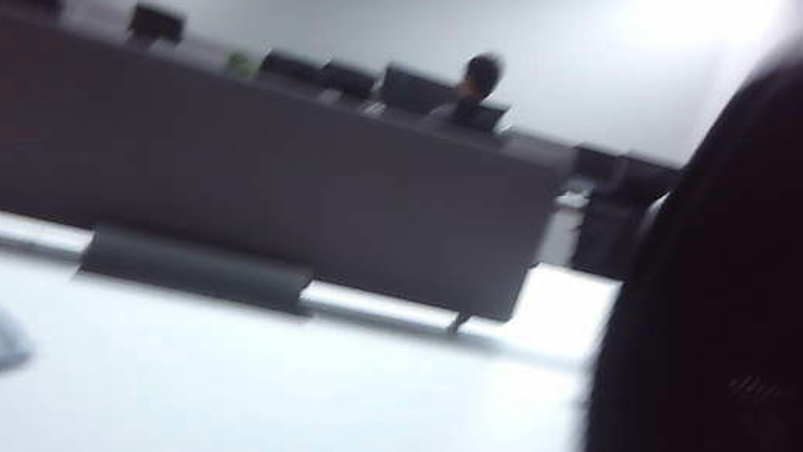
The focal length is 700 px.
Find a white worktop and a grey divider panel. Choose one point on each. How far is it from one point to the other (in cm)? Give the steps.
White worktop: at (325, 428), depth: about 83.2 cm
Grey divider panel: at (204, 179), depth: about 121.2 cm
Offset across the image: about 38.3 cm
Depth offset = 121.2 - 83.2 = 38.0 cm
Distance = sqrt(offset across the image^2 + depth offset^2) = sqrt(38.3^2 + 38.0^2) = 54.0 cm
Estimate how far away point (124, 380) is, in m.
0.81
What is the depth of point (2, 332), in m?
0.82
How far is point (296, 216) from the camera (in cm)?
125.5
